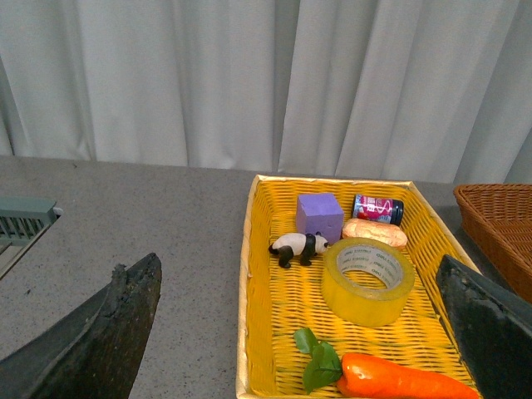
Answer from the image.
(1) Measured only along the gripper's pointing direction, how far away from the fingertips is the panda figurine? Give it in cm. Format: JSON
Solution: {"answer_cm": 29.5}
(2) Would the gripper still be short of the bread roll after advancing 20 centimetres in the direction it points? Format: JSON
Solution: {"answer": true}
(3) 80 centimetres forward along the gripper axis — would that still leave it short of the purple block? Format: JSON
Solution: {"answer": false}
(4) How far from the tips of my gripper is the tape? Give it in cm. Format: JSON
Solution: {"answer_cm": 31.8}
